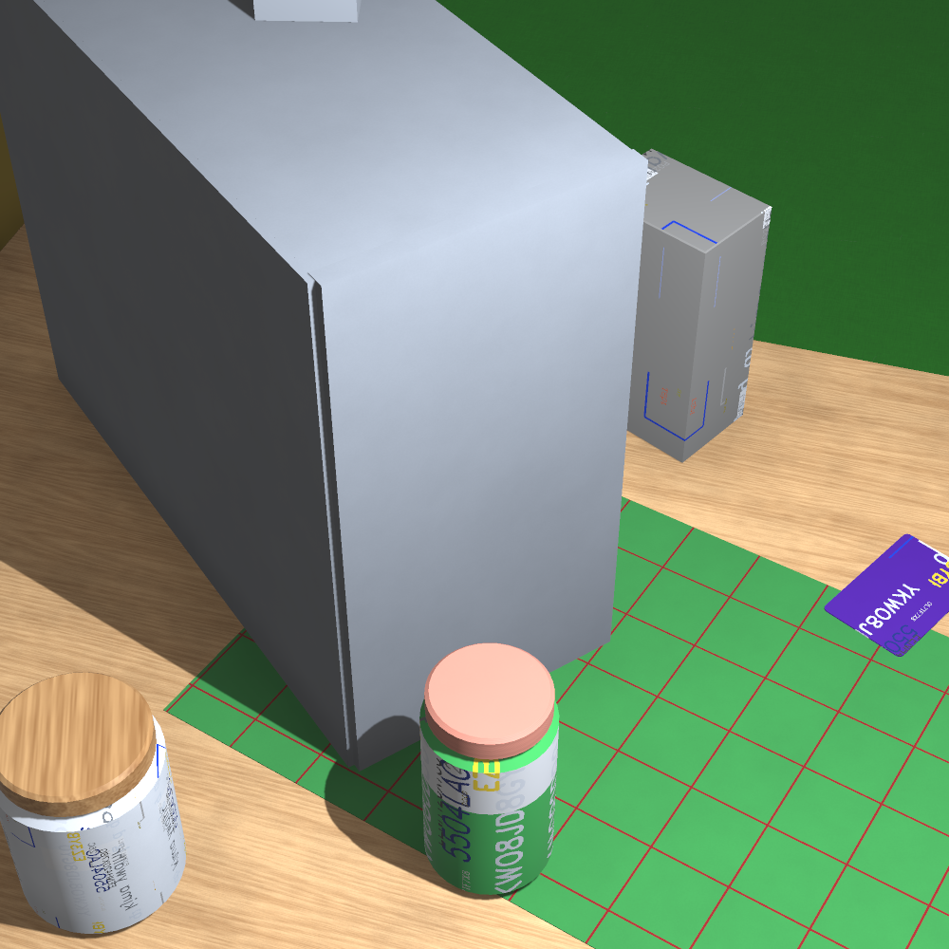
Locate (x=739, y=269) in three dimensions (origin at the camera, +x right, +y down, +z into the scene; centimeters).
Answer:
(15.7, -12.1, 102.3)

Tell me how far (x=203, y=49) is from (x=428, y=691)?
1.071ft

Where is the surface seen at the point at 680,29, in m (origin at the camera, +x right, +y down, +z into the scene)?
(0.331, -0.713, 2.776)

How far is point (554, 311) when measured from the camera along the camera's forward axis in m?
0.79

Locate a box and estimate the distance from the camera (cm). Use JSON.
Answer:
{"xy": [694, 307], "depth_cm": 101.1}

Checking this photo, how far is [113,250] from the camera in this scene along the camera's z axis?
923 millimetres

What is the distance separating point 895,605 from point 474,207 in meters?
0.41

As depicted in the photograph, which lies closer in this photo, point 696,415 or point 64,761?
point 64,761

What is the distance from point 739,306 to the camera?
3.433 ft

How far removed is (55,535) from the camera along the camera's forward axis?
1.05 meters

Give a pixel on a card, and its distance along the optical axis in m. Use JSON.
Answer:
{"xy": [897, 596], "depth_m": 1.009}

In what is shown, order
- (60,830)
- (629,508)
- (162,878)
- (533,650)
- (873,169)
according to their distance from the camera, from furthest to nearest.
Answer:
(873,169), (629,508), (533,650), (162,878), (60,830)

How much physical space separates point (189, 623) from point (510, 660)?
0.26 metres

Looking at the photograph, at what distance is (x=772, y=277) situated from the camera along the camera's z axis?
2299mm

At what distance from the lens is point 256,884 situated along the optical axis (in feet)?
2.85

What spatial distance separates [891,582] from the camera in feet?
3.34

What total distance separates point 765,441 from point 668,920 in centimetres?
36.2

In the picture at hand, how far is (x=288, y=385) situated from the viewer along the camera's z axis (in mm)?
768

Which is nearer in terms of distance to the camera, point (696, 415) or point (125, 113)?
point (125, 113)
